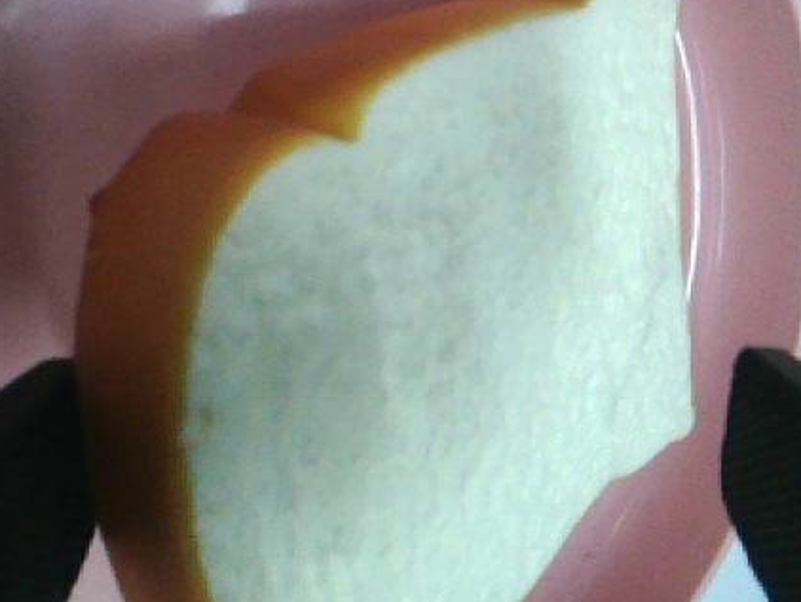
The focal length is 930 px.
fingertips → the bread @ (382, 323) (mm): 16
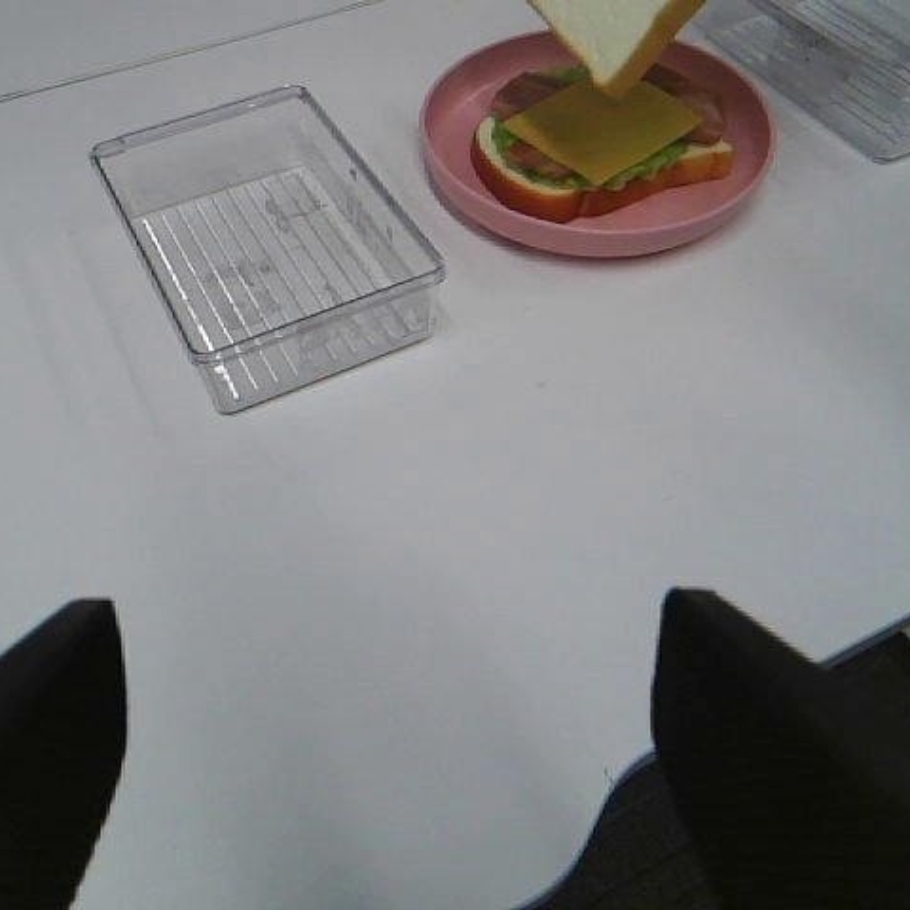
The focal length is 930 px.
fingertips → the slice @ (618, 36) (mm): 426
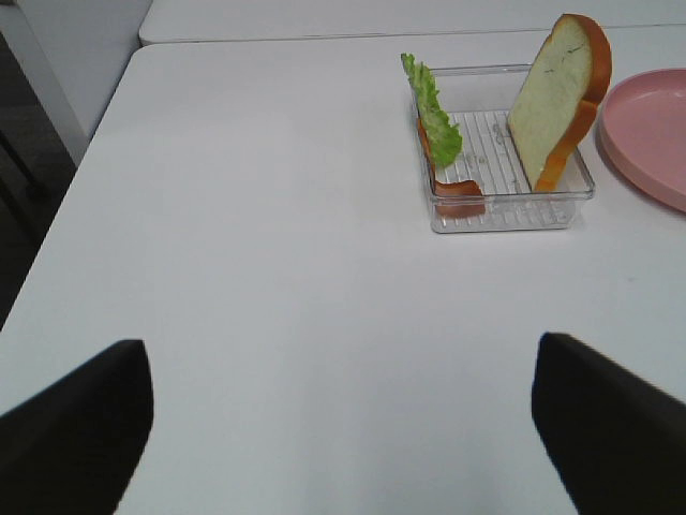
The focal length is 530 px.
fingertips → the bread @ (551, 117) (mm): 414
